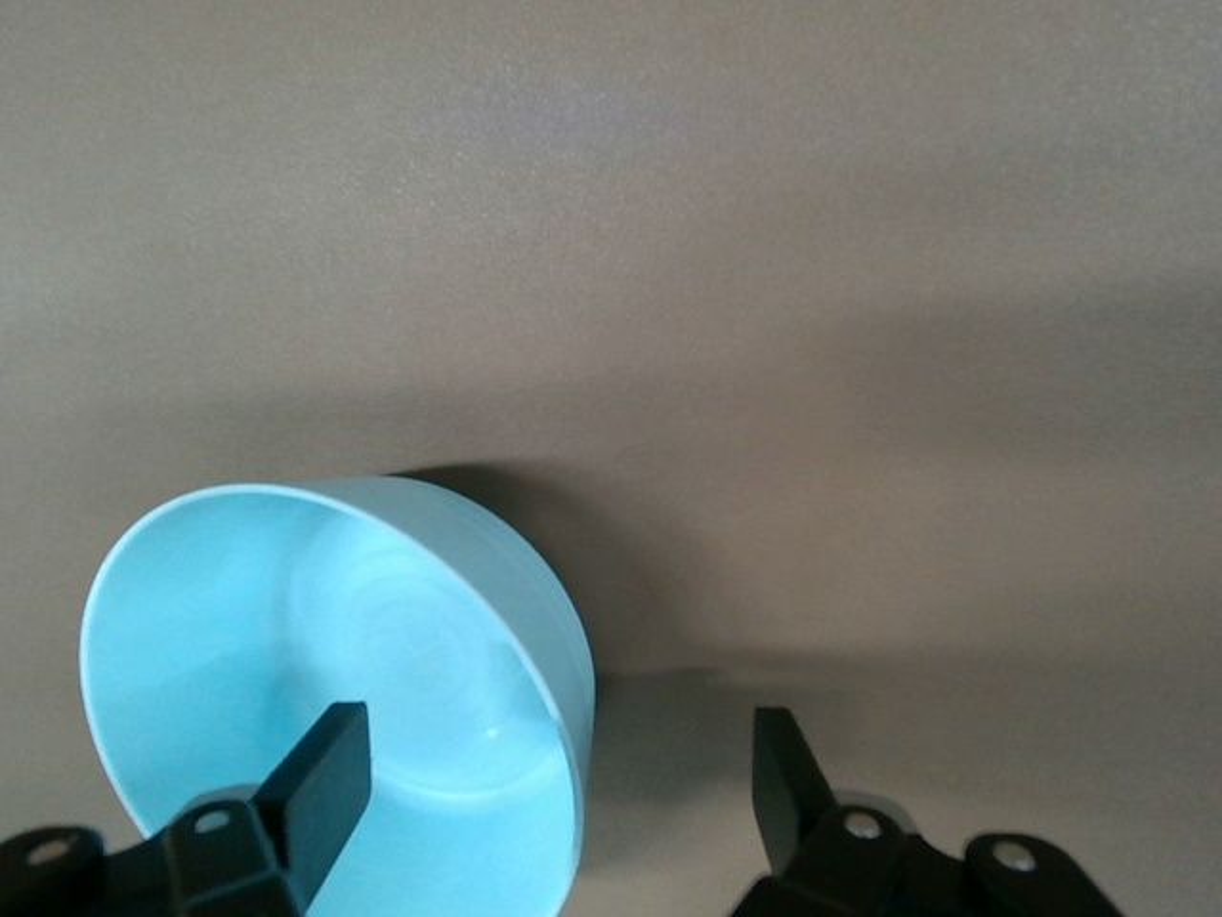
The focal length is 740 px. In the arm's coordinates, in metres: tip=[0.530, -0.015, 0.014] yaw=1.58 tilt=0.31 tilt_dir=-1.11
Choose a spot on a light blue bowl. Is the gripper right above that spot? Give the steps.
Light blue bowl: at (249, 606)
Spot straight below the gripper: (595, 679)
Error right in the image ~ -0.094 m
Error up in the image ~ 0.013 m
Image right, in the arm's axes = (cos(yaw), sin(yaw)) = (cos(1.58), sin(1.58)) = (-0.009, 1.000)
Image up, in the arm's axes = (-sin(yaw), cos(yaw)) = (-1.000, -0.009)
Move = error right * image right + error up * image up = -0.094 * (-0.009, 1.000) + 0.013 * (-1.000, -0.009) = (-0.012, -0.094) m
New position = tip + move = (0.530, -0.015) + (-0.012, -0.094) = (0.518, -0.109) m
Distance to move = sqrt((-0.012)**2 + (-0.094)**2) = 0.095 m
Lined up (within 0.02 m)? 0.095 >= 0.02, so no
